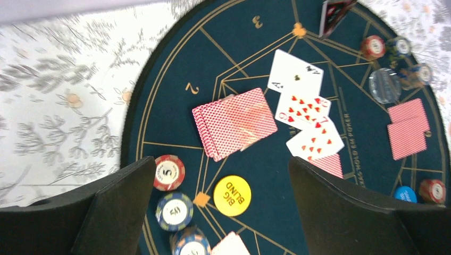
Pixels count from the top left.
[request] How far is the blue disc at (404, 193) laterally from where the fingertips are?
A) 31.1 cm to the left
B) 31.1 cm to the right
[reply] B
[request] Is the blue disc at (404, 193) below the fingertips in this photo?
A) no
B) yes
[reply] B
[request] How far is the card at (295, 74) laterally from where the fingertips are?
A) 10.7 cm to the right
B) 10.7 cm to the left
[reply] A
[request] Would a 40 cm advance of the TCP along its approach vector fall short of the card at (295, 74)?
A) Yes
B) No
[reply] B
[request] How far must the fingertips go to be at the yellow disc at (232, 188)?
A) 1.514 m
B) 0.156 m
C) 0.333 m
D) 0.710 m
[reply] B
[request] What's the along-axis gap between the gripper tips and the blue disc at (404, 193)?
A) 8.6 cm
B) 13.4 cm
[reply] A
